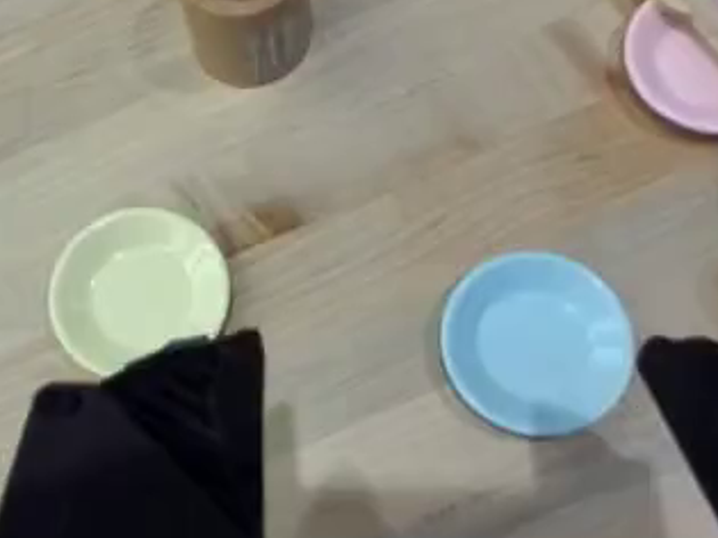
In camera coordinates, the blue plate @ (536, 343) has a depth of 36.2 centimetres.
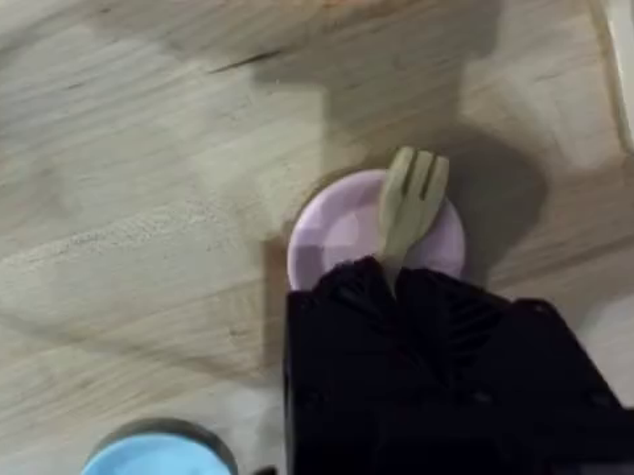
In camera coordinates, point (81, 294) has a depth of 20.9 centimetres.
